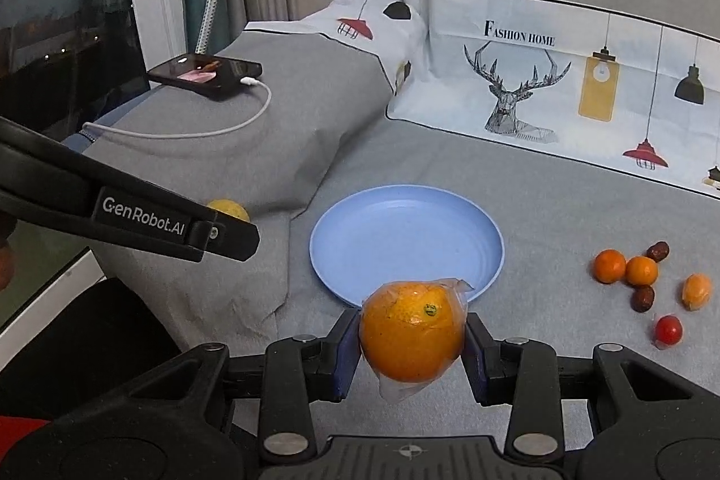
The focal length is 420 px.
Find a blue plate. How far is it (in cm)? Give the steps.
Position in the image: (391, 232)
Opposite edges: (309, 248), (502, 239)
Size in pixels = sqrt((502 - 309)**2 + (248 - 239)**2) = 193 px
Real size ~ 19.7 cm
Depth = focal length * real size / size in pixels = 420 * 19.7 / 193 = 42.9 cm
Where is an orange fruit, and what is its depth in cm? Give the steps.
Position in the image: (410, 329)
Opposite edges: (360, 332), (463, 332)
Size in pixels = 463 - 360 = 103 px
Real size ~ 3.1 cm
Depth = focal length * real size / size in pixels = 420 * 3.1 / 103 = 12.6 cm
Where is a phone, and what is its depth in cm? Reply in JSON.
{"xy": [212, 76], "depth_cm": 42.0}
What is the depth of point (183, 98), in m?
0.400
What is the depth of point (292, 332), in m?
0.357
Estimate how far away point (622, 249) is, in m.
0.452
